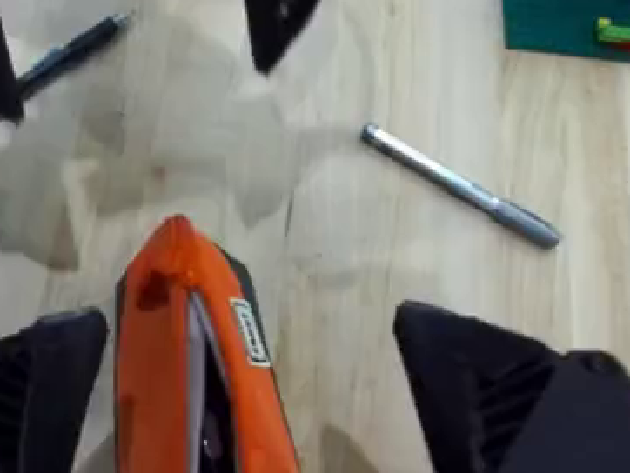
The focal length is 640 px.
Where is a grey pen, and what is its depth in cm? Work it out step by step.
Position in the image: (507, 213)
Edge pixels: (364, 127), (558, 243)
Span in pixels = √((558 − 364)² + (243 − 127)²) = 226 px
Real span ≈ 14.2 cm
Depth = focal length × real span / span in pixels = 640 × 14.2 / 226 = 40.2 cm
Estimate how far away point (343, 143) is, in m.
0.414
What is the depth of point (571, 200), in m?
0.421
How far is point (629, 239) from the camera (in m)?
0.418
